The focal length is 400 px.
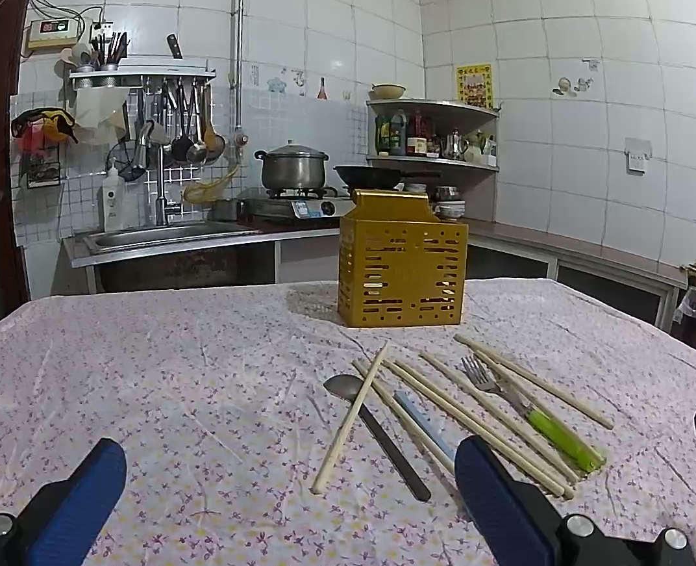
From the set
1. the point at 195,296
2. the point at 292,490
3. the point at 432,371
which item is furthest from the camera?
the point at 195,296

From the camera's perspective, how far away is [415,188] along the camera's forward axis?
223.6 centimetres

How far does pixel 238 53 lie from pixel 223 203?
2.325ft

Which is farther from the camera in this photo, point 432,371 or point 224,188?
point 224,188

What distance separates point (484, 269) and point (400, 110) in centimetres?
100.6

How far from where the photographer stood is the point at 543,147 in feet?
6.24

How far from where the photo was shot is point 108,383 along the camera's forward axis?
1.002 ft

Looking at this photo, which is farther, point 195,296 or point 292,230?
point 292,230

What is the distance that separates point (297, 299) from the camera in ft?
1.89

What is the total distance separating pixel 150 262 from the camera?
1.04 meters

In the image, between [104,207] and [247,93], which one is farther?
[247,93]

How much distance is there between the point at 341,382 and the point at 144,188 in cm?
141.2

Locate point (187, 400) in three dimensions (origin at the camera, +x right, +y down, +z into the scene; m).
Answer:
(-0.129, 0.094, 0.297)

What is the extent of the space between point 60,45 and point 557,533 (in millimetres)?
1736

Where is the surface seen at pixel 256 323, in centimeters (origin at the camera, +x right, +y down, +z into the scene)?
(-11.0, 4.8, 47.0)

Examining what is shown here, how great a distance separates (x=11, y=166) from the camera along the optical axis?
1.04 m

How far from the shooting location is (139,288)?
104.4 cm

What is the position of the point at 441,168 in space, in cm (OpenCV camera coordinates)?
(59.0, -70.8, 237.5)

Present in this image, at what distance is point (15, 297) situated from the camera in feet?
3.73

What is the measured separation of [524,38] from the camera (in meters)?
1.81

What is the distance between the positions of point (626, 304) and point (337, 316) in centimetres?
130.3

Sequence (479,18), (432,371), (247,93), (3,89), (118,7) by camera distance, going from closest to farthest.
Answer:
1. (432,371)
2. (3,89)
3. (118,7)
4. (247,93)
5. (479,18)

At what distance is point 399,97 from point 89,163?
1.59 m
